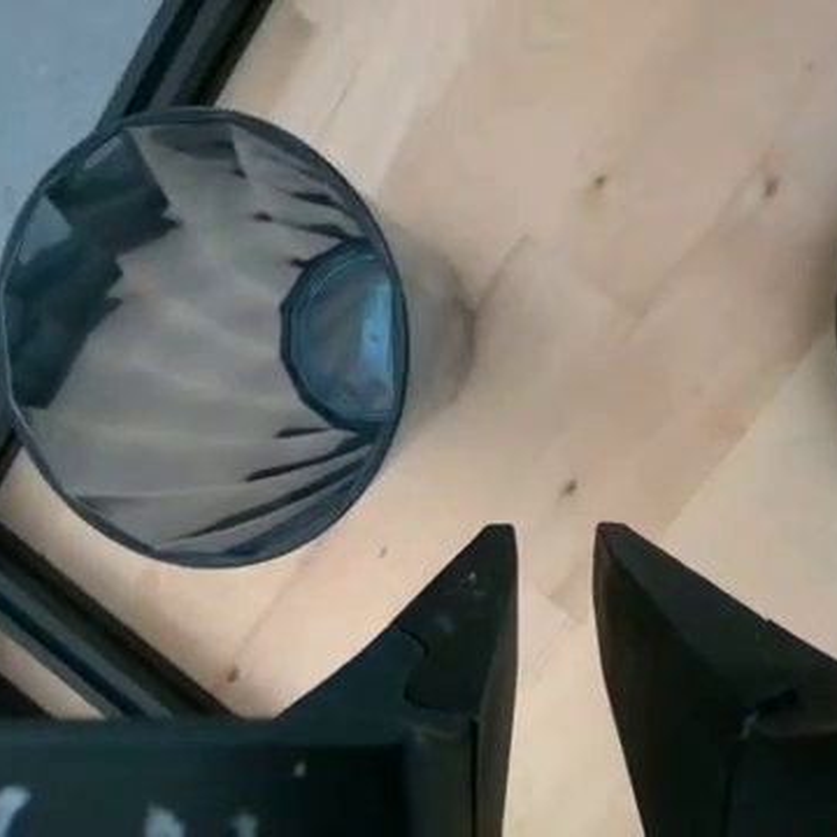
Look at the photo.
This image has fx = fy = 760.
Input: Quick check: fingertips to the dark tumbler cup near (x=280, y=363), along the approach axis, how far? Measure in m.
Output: 0.15
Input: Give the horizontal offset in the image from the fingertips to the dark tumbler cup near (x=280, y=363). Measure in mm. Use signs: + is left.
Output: +87
